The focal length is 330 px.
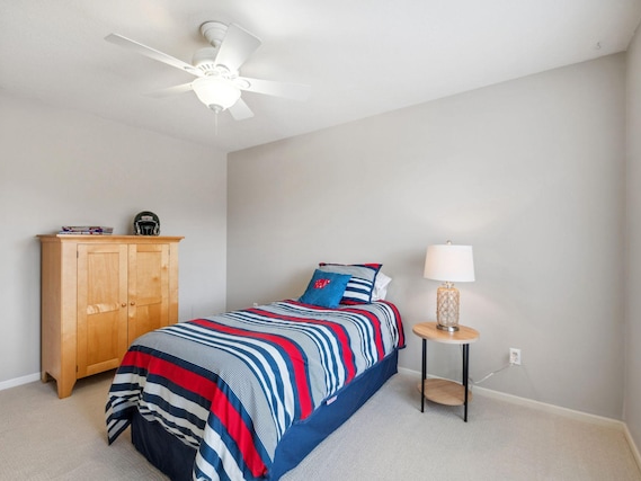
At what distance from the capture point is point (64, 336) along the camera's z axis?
8.62ft

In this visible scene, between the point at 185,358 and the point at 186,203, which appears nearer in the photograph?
the point at 185,358

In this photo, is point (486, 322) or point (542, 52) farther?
point (486, 322)

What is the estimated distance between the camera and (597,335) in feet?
7.79

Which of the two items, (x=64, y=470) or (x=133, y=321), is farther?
(x=133, y=321)

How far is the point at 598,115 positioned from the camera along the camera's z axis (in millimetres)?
2371

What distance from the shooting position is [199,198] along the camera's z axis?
4.36 meters

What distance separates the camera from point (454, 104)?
2925mm

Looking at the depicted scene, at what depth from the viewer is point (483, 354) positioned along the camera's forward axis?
9.08 feet

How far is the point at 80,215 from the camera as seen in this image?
320 cm

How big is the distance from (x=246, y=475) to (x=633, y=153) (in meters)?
2.84

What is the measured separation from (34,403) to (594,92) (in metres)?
4.72

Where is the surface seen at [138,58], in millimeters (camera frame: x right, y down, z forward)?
(-1271, -1269, 2277)

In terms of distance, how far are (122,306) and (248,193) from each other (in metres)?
2.09

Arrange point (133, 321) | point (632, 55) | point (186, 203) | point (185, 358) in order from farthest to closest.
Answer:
1. point (186, 203)
2. point (133, 321)
3. point (632, 55)
4. point (185, 358)

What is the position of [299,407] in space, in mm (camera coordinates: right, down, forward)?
(-115, 878, 1751)

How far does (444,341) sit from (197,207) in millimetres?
3373

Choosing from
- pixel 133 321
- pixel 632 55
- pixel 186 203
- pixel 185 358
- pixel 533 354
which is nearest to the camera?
pixel 185 358

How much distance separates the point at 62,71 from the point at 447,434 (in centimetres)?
376

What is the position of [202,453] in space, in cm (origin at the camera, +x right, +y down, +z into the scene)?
(-51, 91, 140)

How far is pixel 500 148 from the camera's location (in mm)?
2712

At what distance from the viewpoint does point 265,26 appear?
197 centimetres

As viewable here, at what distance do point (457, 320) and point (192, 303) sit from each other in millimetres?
3145
